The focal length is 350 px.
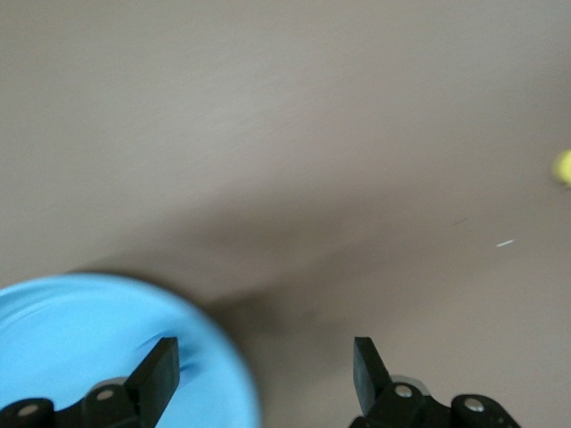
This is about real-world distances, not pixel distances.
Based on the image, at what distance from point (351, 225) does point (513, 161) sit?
124 millimetres

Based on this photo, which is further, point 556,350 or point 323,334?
point 556,350

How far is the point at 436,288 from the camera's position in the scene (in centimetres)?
24.4

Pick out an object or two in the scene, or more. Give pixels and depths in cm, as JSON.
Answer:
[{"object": "blue plate", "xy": [90, 349], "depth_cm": 21.0}]

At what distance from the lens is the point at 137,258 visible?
0.701ft

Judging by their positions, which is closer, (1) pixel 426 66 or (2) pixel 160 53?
(2) pixel 160 53

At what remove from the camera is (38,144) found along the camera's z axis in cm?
19.8

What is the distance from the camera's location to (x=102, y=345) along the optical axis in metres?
0.210

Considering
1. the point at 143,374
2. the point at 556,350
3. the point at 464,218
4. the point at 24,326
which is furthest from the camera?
the point at 556,350

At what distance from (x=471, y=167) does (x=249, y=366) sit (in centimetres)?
20.4

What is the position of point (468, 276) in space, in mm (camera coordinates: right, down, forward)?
(130, 42, 247)

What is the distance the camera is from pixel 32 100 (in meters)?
0.195

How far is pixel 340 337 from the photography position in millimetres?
239

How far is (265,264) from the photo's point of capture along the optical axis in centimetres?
22.5

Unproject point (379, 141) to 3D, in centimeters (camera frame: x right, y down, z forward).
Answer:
(6.0, -5.0, 22.5)

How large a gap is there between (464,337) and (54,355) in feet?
0.901

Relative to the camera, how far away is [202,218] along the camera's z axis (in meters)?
0.216

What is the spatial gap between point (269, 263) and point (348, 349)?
0.084m
